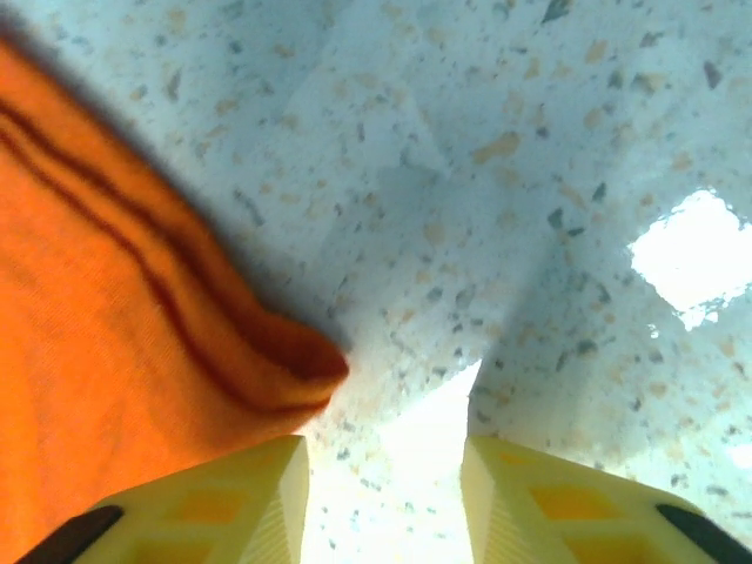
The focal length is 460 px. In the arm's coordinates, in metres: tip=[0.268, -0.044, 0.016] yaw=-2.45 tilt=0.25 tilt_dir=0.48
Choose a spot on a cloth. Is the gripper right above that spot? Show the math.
Cloth: at (147, 367)
Where the gripper would land: (393, 431)
Gap right in the picture ≈ -0.050 m
Gap up in the picture ≈ 0.016 m
Picture right, in the arm's axes = (cos(yaw), sin(yaw)) = (cos(-2.45), sin(-2.45)) = (-0.770, -0.638)
Picture up, in the arm's axes = (-sin(yaw), cos(yaw)) = (0.638, -0.770)
Move = gap right × picture right + gap up × picture up = -0.050 × (-0.770, -0.638) + 0.016 × (0.638, -0.770) = (0.049, 0.020) m
Target = tip + move = (0.268, -0.044) + (0.049, 0.020) = (0.317, -0.024) m
Distance to move = √(0.049² + 0.020²) = 0.053 m
Lined up (within 0.02 m)? 0.053 ≥ 0.02, so no
